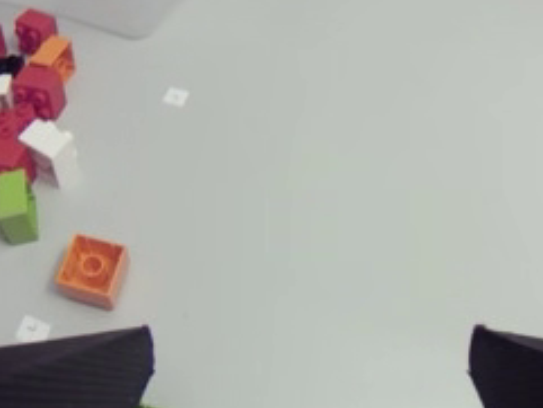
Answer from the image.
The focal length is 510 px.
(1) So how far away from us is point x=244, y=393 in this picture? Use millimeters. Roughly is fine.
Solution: 260 millimeters
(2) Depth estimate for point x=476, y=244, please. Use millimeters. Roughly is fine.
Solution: 333 millimeters
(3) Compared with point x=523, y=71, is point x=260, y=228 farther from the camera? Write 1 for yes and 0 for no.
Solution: 0
